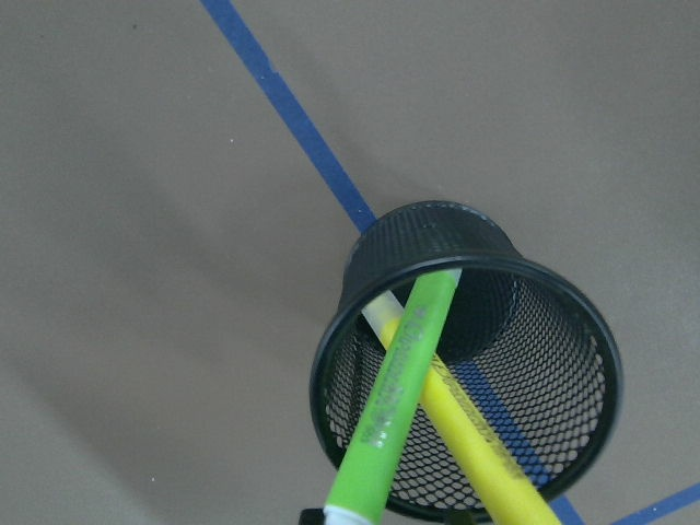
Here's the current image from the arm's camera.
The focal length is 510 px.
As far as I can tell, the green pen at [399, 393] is 145 mm from the camera.
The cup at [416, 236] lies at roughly 176 mm from the camera.
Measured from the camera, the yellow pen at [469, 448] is 141 mm away.
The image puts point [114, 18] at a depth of 211 mm.
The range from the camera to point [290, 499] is 281 mm.
